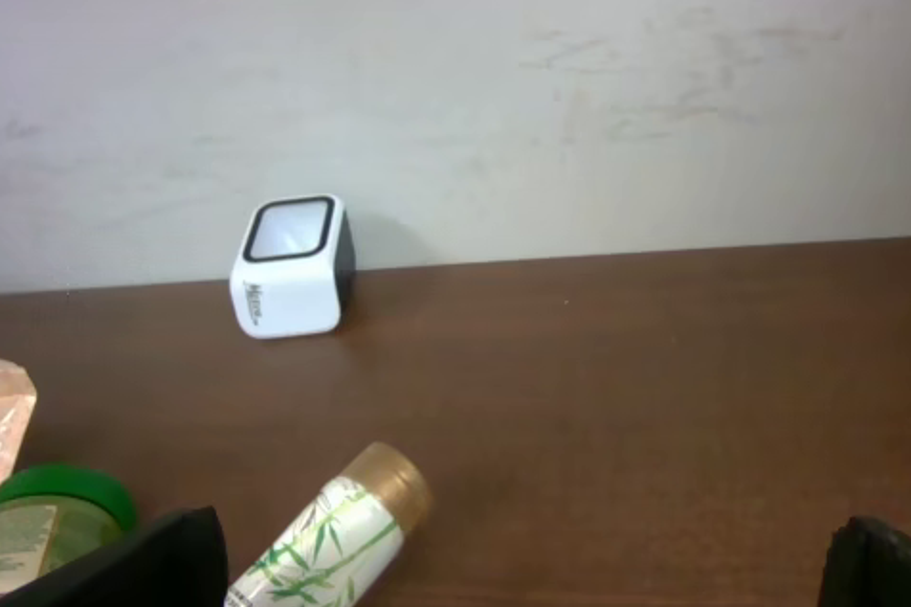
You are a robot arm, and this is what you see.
[request] depth of the jar at (x=56, y=512)
[reply] It's about 0.280 metres away.
[request] to reach the jar at (x=56, y=512) do the jaws go right?
[reply] No.
